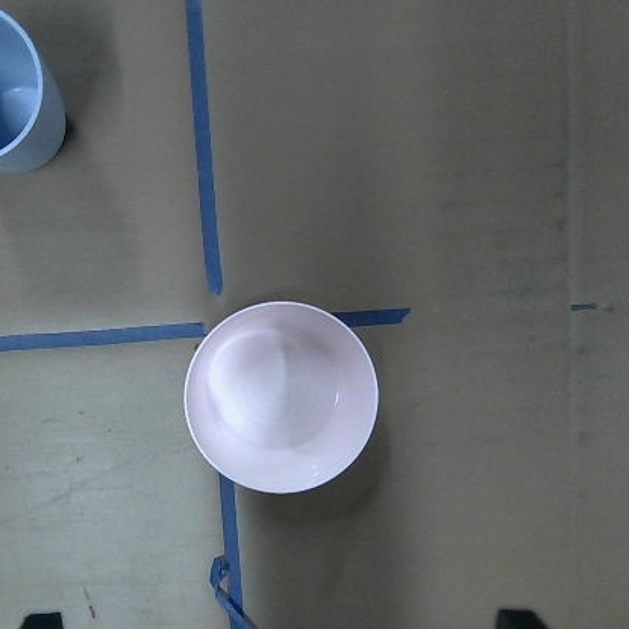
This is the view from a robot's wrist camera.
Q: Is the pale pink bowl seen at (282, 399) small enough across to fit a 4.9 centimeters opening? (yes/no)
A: No
